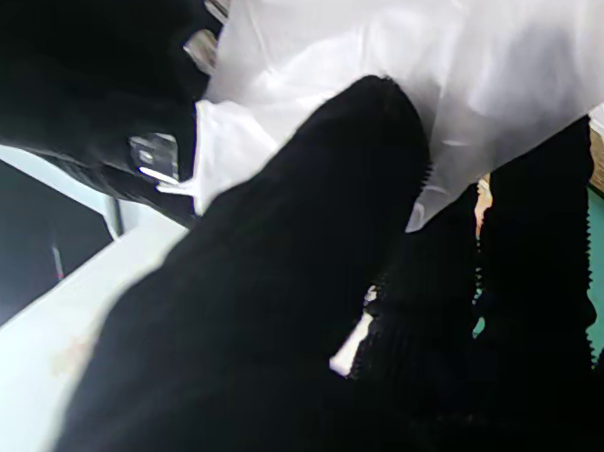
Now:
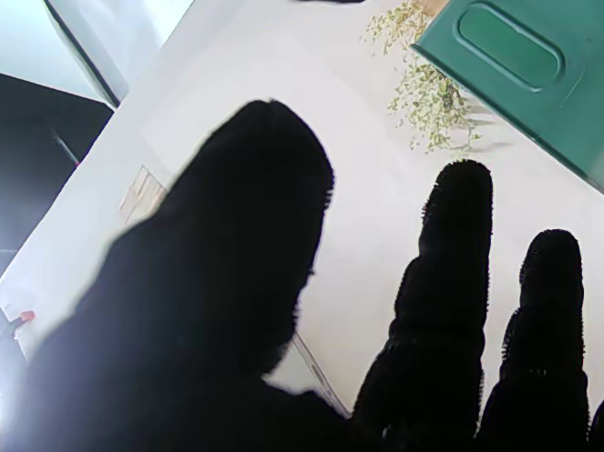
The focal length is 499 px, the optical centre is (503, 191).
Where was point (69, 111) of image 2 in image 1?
[79, 229]
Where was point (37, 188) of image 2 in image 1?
[8, 300]
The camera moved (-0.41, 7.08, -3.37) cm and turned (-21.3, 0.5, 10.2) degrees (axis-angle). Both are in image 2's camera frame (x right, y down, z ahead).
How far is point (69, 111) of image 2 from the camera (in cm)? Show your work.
Match in image 1: (79, 229)
Lens distortion: too large to triangulate
Estimated depth ≈ 298.7 cm
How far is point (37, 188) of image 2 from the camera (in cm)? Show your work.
Match in image 1: (8, 300)
Lens distortion: too large to triangulate
Estimated depth ≈ 275.8 cm
